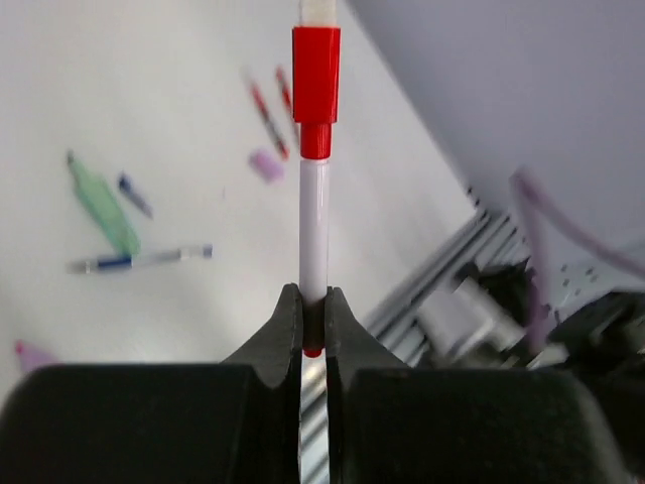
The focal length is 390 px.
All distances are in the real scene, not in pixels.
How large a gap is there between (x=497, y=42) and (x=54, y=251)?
773 mm

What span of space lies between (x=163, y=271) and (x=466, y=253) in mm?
527

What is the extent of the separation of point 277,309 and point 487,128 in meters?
0.804

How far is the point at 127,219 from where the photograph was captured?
40.4cm

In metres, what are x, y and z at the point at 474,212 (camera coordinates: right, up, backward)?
(0.298, 0.066, -0.778)

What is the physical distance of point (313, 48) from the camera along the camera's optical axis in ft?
0.325

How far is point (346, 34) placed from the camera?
747 mm

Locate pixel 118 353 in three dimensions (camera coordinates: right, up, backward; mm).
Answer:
(-190, -99, -359)

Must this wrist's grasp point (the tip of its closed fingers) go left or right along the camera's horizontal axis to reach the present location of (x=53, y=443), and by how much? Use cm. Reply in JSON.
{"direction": "left", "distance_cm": 1.9}

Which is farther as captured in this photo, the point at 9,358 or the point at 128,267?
the point at 128,267

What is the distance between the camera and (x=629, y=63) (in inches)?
24.28

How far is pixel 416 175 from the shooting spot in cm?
71.6

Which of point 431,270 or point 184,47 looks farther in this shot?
point 431,270

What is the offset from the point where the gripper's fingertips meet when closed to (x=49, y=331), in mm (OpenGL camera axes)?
(-235, -55, -187)

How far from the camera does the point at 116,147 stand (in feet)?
1.389

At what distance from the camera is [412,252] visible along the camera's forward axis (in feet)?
2.089

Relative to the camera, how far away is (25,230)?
35.1 centimetres

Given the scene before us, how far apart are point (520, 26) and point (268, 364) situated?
81.5cm

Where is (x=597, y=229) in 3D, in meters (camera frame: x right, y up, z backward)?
(0.525, 0.031, -0.747)

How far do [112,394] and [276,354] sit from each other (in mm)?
57

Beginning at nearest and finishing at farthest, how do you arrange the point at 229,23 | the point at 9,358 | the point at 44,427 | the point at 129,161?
the point at 44,427 → the point at 9,358 → the point at 129,161 → the point at 229,23

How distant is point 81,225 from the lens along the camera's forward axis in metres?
0.378

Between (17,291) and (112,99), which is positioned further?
(112,99)

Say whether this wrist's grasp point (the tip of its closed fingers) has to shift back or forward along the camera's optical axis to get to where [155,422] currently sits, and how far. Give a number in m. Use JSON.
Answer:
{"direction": "back", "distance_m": 0.115}

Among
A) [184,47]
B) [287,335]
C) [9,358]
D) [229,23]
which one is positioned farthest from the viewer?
[229,23]

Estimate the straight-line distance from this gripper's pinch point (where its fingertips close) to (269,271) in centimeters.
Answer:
33.4

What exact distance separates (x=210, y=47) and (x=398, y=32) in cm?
45.6
